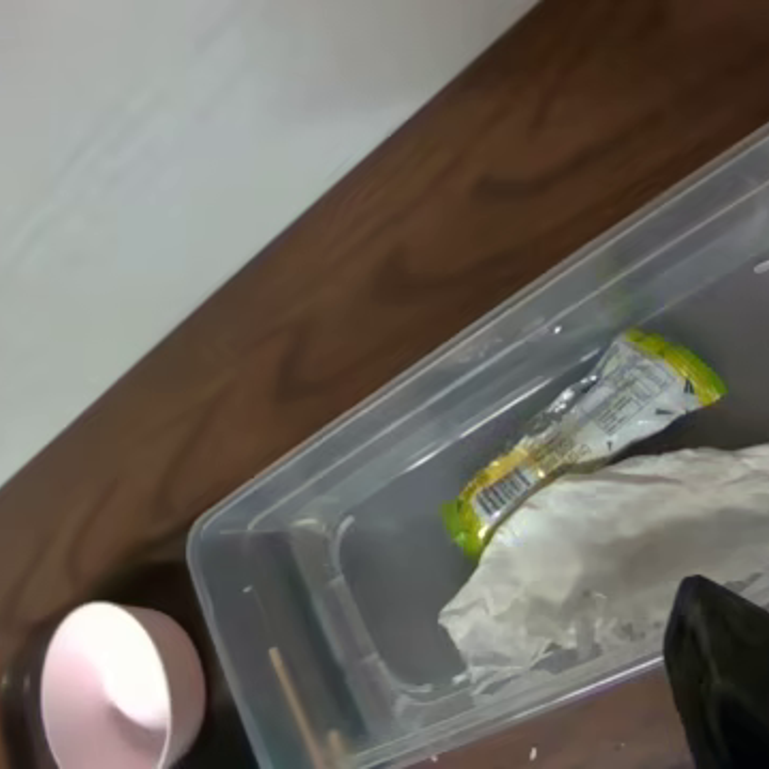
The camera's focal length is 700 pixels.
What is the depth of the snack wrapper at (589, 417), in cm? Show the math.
Real size ≈ 13.3 cm
Edges: (442, 514), (691, 352)
Apparent size = sqrt((691 - 442)^2 + (514 - 352)^2) = 297 px
Distance = focal length * real size / apparent size = 700 * 13.3 / 297 = 31.3 cm
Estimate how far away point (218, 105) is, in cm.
34.9
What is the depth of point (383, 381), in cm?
40.3
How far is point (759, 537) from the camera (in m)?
0.284
